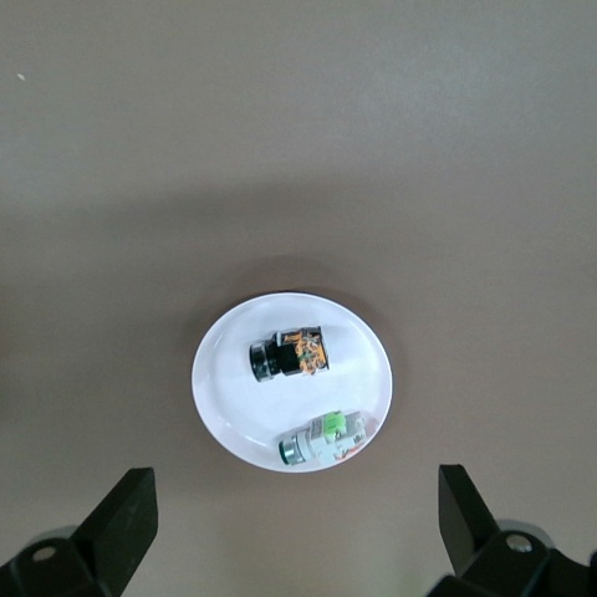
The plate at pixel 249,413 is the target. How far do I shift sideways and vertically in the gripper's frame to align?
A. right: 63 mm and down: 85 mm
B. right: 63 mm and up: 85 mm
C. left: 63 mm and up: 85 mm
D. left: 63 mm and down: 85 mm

D. left: 63 mm and down: 85 mm

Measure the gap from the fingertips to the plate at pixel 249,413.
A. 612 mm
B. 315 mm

B. 315 mm

